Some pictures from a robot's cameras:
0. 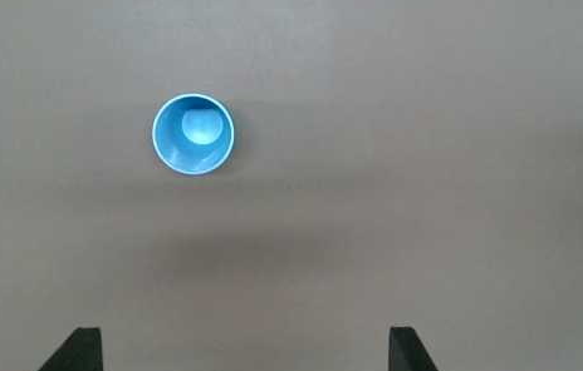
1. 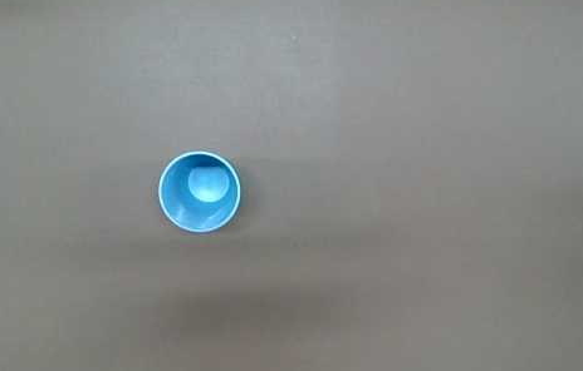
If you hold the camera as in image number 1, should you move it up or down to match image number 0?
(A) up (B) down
B
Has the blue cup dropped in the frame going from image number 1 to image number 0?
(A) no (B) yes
A
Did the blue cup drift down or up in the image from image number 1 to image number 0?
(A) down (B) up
B
